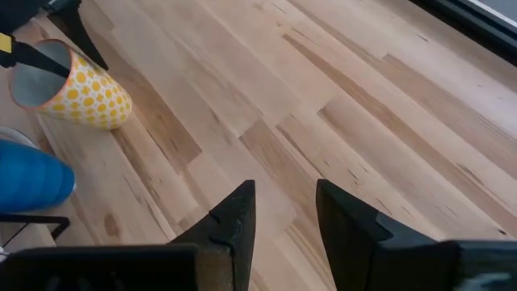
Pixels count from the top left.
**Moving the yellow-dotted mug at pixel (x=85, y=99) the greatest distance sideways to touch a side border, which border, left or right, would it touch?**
right

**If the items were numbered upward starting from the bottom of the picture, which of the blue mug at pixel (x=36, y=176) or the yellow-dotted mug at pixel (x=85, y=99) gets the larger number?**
the yellow-dotted mug

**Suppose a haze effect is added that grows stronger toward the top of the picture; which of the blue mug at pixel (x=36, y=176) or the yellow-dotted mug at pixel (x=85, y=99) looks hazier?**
the yellow-dotted mug

